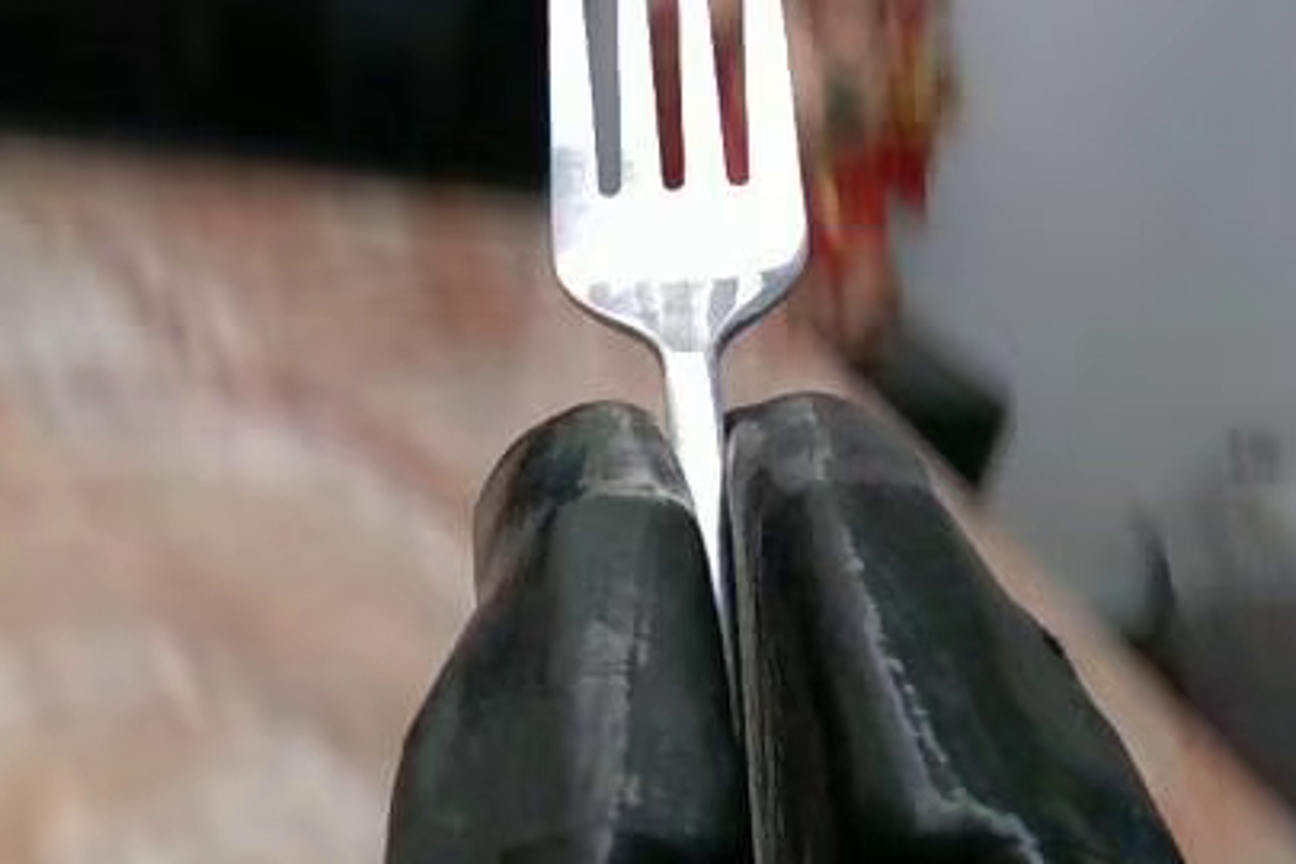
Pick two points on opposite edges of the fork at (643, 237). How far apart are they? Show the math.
Actual size: about 2.3 cm
Endpoints: (551, 239), (804, 235)
Apparent size = sqrt((804 - 551)^2 + (239 - 235)^2) = 253 px
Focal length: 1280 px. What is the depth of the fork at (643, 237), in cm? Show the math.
Depth = focal length * actual size / apparent size = 1280 * 2.3 / 253 = 11.6 cm
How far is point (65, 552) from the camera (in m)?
0.40
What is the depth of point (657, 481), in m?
0.08
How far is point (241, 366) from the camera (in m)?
0.55
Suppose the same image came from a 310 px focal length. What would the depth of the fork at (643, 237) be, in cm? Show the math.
Depth = focal length * actual size / apparent size = 310 * 2.3 / 253 = 2.8 cm
